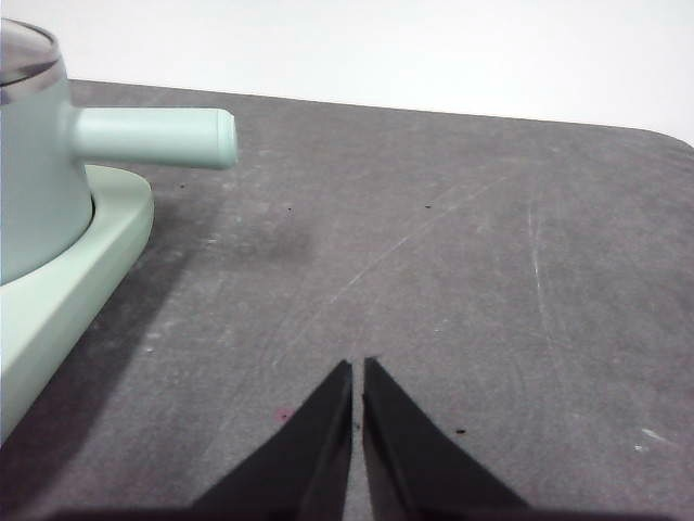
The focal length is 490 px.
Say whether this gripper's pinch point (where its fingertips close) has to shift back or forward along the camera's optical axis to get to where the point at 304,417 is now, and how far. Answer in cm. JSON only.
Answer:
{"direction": "back", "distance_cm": 3.2}

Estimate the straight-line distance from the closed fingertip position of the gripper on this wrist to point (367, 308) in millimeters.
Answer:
199

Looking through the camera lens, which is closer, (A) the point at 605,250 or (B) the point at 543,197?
(A) the point at 605,250

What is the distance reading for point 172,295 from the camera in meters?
0.316

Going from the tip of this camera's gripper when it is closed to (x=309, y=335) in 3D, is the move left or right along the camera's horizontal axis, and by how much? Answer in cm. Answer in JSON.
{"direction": "left", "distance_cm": 2.9}

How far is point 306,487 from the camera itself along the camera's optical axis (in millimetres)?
70

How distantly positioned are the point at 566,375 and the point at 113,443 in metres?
0.244

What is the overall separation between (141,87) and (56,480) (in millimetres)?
592

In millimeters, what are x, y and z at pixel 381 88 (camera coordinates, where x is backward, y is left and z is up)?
(-686, -36, 239)

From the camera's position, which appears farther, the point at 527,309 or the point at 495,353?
the point at 527,309

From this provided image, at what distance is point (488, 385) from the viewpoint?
27.5 centimetres

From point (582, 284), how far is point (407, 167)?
22.7 centimetres

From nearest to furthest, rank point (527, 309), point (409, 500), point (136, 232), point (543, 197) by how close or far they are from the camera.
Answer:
1. point (409, 500)
2. point (136, 232)
3. point (527, 309)
4. point (543, 197)

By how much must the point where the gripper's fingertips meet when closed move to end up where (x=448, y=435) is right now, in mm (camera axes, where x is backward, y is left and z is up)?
(-123, -45, -59)

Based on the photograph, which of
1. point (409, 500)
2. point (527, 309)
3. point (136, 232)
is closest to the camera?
point (409, 500)

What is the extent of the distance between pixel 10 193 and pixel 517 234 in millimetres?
357

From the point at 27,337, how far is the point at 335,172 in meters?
0.339

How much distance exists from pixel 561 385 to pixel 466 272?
0.111 m

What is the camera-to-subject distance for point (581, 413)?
0.265 metres

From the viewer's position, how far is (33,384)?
0.207 m

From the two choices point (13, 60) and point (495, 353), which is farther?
point (495, 353)

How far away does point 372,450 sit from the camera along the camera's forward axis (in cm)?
10.3

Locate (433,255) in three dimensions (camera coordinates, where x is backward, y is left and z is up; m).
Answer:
(-0.383, -0.061, 0.003)

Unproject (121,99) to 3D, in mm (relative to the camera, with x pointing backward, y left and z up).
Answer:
(-627, 298, 204)

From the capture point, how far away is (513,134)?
2.116 ft

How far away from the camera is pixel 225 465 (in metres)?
0.222

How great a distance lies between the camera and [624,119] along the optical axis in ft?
2.302
